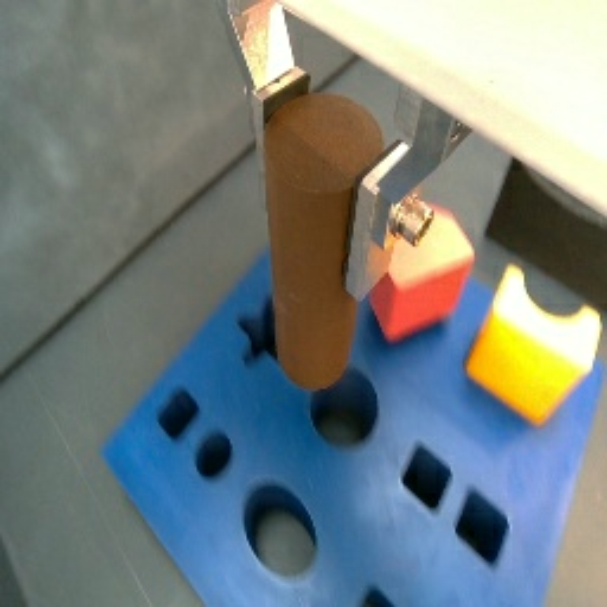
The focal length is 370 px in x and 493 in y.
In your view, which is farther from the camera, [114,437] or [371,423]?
[371,423]

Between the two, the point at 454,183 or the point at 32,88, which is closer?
the point at 32,88

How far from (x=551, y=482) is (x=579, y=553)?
0.199 ft

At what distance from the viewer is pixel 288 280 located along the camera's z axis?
149mm

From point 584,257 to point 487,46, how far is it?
12.16 inches

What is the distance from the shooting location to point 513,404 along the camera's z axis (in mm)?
221

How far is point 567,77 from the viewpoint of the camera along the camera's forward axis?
6.1 cm

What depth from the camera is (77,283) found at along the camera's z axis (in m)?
0.338

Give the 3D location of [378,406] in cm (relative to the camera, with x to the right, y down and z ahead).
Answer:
(5.1, 4.7, 23.0)

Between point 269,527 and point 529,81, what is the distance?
239mm

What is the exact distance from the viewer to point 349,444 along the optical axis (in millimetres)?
269

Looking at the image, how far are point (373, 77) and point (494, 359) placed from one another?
0.377 meters

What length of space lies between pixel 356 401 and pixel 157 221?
0.798 ft

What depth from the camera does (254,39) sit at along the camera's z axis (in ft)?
0.415

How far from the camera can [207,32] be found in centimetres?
39.8

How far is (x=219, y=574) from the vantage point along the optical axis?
193mm

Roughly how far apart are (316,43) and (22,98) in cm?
32.9

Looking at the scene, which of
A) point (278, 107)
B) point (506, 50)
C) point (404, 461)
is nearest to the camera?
point (506, 50)

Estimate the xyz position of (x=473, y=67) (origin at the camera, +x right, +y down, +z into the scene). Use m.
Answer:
(0.031, -0.032, 0.065)

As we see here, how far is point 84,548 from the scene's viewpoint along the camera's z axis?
249 mm

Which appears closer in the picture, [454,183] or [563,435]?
[563,435]

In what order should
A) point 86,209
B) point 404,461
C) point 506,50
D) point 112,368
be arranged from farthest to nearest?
point 86,209 → point 112,368 → point 404,461 → point 506,50

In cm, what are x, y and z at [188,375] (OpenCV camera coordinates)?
(-7.2, 3.5, 24.8)
